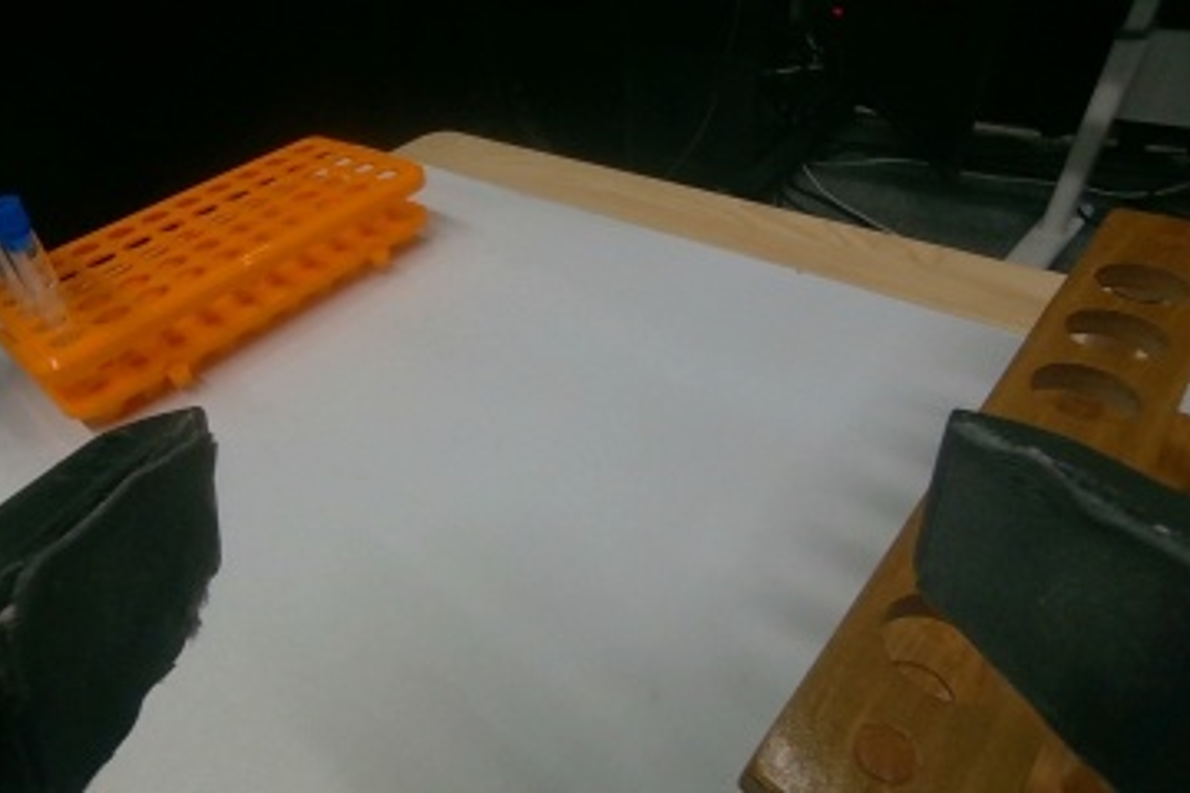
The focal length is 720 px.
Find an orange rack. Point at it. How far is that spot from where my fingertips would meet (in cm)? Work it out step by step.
Where the fingertips would meet: at (548, 437), depth ≈ 11.2 cm
Orange rack: at (186, 275), depth ≈ 37.5 cm
Ahead = object depth - fingertip depth = 37.5 - 11.2 = 26.3 cm
Right of the fingertips ≈ -16.8 cm
Down from the fingertips ≈ -6.9 cm
Distance = √(ahead² + right² + down²) = √(26.3² + (-16.8)² + (-6.9)²) = 32.0 cm
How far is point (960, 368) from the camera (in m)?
0.311
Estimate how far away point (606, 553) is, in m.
0.264
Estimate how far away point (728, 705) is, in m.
0.215
